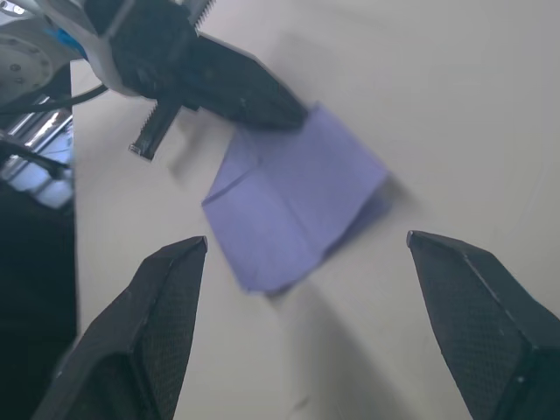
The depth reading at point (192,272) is 9.1 centimetres.
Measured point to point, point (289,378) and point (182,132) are 17.6 centimetres apart.
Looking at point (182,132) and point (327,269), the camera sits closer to point (327,269).
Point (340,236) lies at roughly 14.0 centimetres from the camera.
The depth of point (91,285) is 20.8 centimetres.
